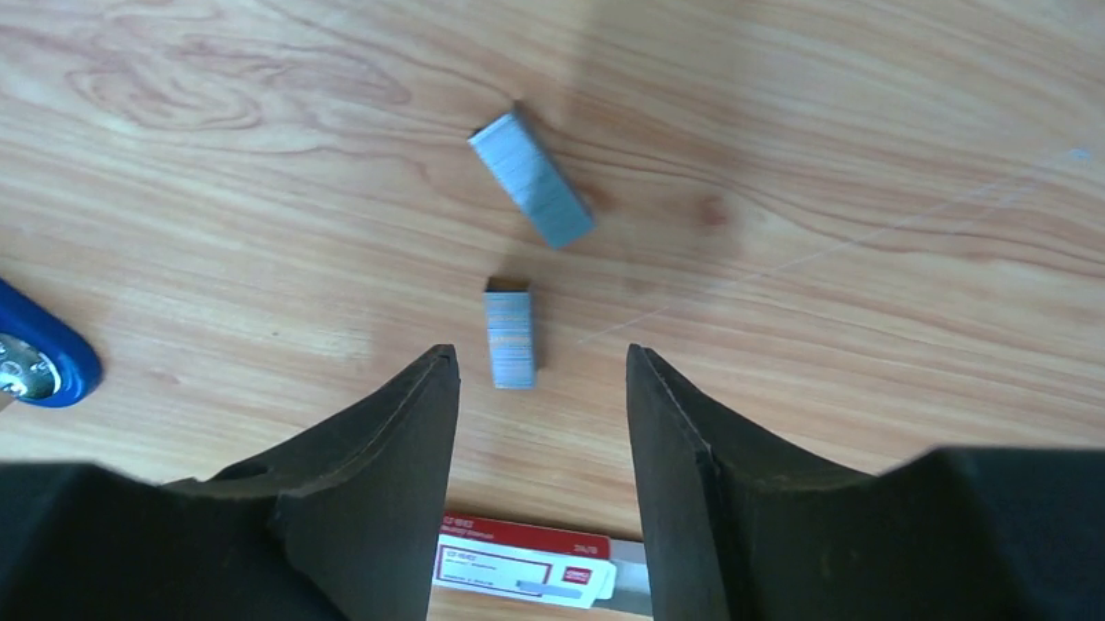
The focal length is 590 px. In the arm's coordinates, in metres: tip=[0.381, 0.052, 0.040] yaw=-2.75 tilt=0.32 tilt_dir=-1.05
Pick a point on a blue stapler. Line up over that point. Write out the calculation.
Blue stapler: pixel (26, 353)
Spot straight below the gripper: (523, 316)
Gap right in the image ≈ -0.154 m
Gap up in the image ≈ -0.017 m
Image right, in the arm's axes = (cos(yaw), sin(yaw)) = (cos(-2.75), sin(-2.75)) = (-0.924, -0.382)
Image up, in the arm's axes = (-sin(yaw), cos(yaw)) = (0.382, -0.924)
Move = gap right · image right + gap up · image up = -0.154 · (-0.924, -0.382) + (-0.017) · (0.382, -0.924) = (0.136, 0.075) m
New position = tip + move = (0.381, 0.052) + (0.136, 0.075) = (0.517, 0.127) m
Distance to move = √(0.136² + 0.075²) = 0.155 m
Lined up already (within 0.02 m)? 0.155 ≥ 0.02, so no
